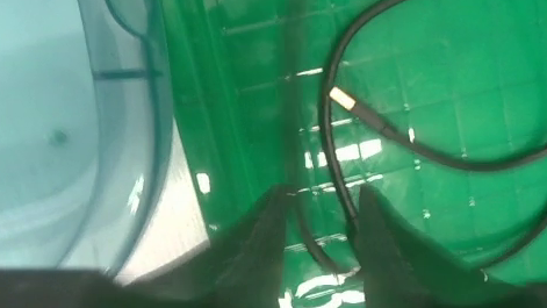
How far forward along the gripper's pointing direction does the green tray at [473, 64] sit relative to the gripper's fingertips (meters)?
0.100m.

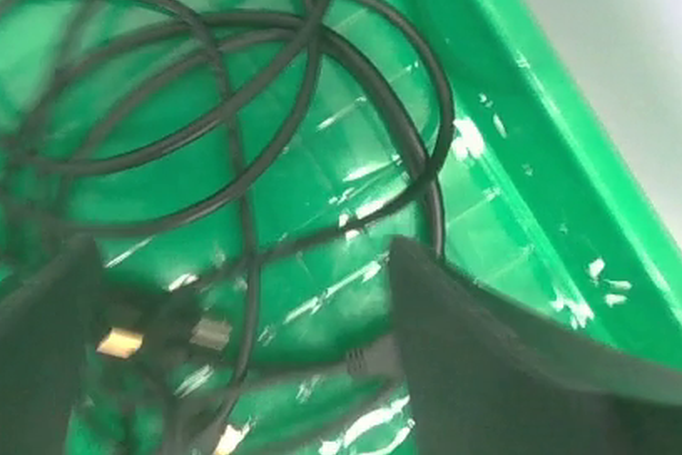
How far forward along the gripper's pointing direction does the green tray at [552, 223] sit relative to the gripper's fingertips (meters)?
0.059m.

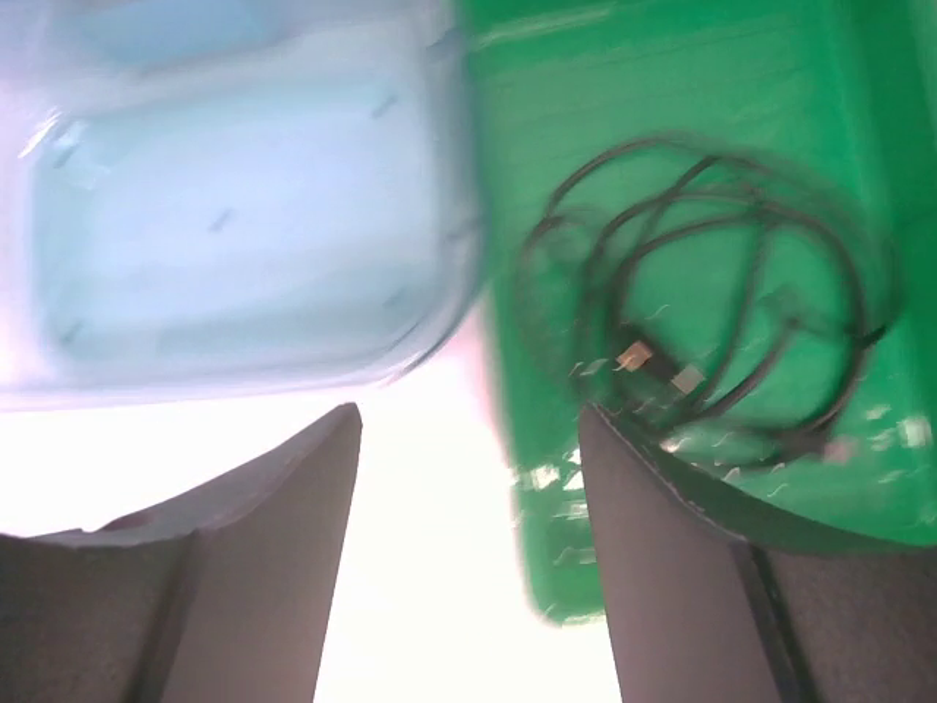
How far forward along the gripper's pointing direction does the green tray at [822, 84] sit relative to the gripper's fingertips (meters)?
0.268m.

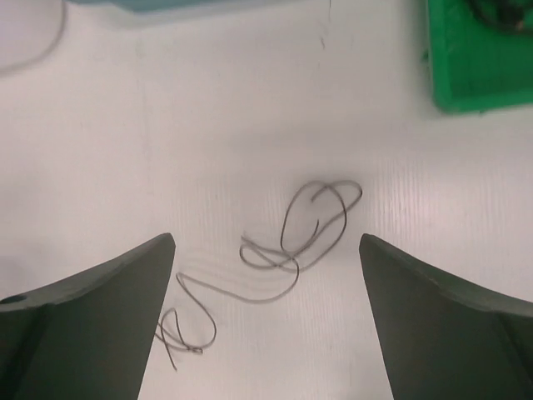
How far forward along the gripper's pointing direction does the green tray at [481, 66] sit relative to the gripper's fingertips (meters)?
0.209m.

